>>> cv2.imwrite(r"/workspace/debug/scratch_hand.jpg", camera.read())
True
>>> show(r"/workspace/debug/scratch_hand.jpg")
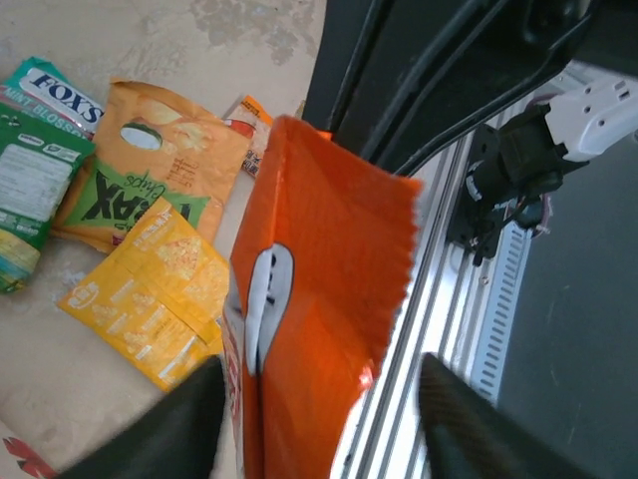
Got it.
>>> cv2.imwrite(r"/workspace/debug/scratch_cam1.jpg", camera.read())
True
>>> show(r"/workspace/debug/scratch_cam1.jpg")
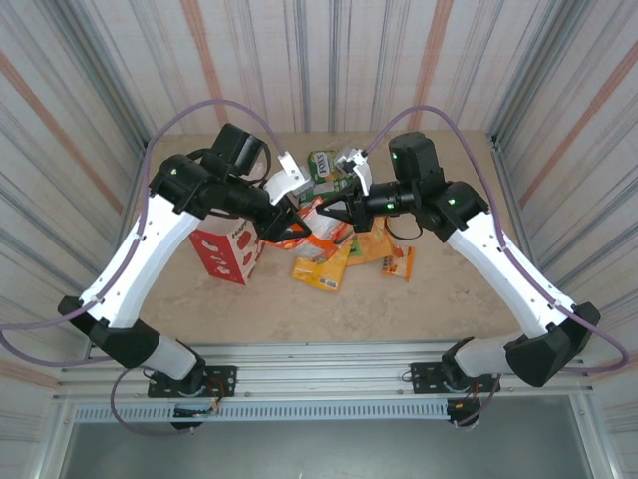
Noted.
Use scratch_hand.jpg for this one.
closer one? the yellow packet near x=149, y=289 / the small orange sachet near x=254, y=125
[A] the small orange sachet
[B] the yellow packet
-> B
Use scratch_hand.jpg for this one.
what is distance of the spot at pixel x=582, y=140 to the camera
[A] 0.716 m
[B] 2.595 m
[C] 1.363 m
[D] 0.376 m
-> D
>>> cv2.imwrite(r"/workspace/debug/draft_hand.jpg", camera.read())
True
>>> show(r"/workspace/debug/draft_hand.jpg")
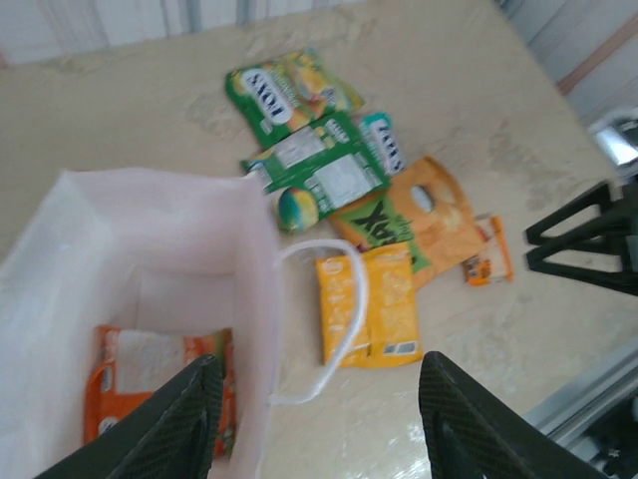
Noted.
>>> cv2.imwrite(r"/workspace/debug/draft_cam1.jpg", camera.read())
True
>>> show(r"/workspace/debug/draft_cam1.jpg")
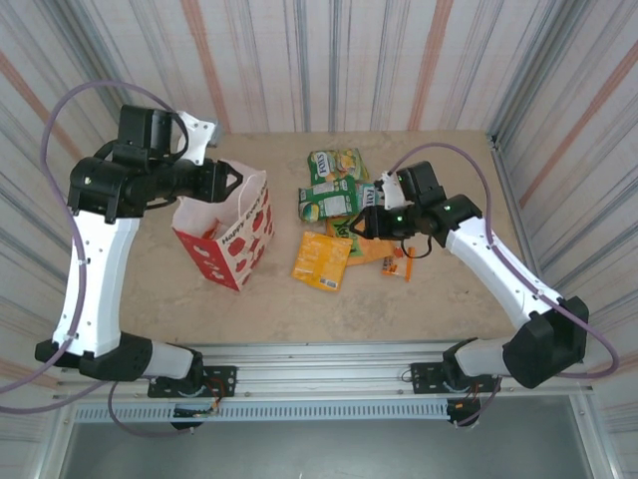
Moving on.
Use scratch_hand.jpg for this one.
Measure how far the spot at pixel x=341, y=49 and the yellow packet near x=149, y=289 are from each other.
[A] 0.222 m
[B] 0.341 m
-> B
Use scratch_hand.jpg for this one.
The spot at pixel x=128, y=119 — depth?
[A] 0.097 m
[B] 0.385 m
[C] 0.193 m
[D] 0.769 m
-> B
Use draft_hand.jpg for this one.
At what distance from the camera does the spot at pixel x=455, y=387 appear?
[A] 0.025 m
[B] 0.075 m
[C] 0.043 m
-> B
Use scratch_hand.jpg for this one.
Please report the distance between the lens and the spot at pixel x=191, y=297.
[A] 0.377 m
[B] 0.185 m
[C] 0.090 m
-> A
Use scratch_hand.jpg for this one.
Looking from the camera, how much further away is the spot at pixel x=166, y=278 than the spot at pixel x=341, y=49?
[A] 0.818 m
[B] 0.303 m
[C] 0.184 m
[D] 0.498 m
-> B
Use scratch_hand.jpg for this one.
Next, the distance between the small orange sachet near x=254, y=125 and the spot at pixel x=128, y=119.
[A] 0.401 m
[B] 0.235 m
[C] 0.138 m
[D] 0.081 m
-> C
